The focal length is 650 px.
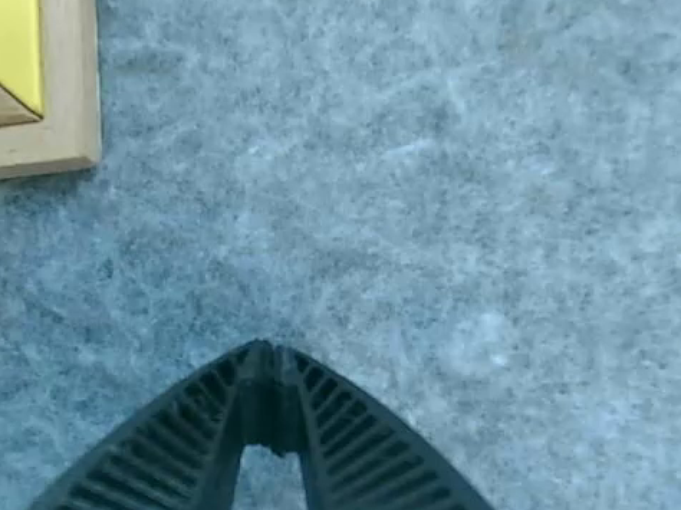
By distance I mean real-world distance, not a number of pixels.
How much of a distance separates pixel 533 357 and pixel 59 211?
0.354ft

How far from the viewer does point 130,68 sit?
0.148m

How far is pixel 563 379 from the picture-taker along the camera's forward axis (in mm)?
134

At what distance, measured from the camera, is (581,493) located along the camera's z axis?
0.430ft

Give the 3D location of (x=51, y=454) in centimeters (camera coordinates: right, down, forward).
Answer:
(-6.2, 4.3, 13.8)

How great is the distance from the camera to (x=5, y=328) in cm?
14.2

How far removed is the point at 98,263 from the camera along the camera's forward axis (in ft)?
0.467

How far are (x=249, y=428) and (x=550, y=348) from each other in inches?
2.50

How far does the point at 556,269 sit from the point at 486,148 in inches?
1.16

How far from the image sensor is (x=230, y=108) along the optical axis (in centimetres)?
14.5

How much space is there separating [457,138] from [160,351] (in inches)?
3.12

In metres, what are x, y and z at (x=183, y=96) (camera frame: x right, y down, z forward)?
(-0.036, -0.036, 0.146)

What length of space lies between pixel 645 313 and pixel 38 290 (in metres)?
0.129

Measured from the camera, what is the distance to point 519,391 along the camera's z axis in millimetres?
134

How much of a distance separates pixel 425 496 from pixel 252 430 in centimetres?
3.7

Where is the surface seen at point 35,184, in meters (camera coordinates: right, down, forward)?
(-0.070, -0.016, 0.146)

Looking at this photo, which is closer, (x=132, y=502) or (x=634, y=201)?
(x=132, y=502)

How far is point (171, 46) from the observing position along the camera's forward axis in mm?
148

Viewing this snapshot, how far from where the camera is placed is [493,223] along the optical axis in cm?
13.8

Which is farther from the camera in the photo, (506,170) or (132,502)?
(506,170)

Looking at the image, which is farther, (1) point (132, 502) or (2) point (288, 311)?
(2) point (288, 311)
